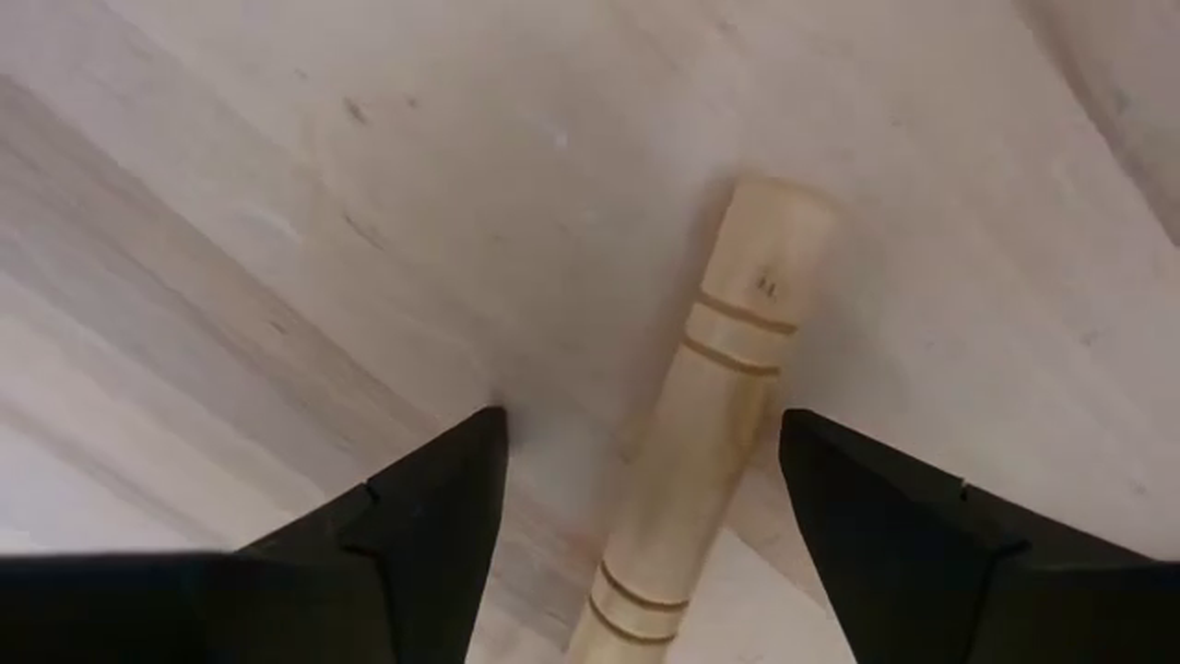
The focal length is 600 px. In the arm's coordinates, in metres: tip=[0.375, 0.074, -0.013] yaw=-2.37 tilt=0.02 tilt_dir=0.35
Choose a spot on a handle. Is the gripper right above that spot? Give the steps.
Handle: at (710, 415)
Going straight down, the gripper lands at: (650, 441)
Gap right in the picture ≈ 0.008 m
Gap up in the picture ≈ 0.011 m
Picture right, in the arm's axes = (cos(yaw), sin(yaw)) = (cos(-2.37), sin(-2.37)) = (-0.717, -0.697)
Picture up, in the arm's axes = (-sin(yaw), cos(yaw)) = (0.697, -0.717)
Move = gap right × picture right + gap up × picture up = 0.008 × (-0.717, -0.697) + 0.011 × (0.697, -0.717) = (0.002, -0.013) m
New position = tip + move = (0.375, 0.074) + (0.002, -0.013) = (0.377, 0.061) m
Length of the move = √(0.002² + (-0.013)²) = 0.013 m
Lined up (within 0.02 m)? 0.013 < 0.02, so yes
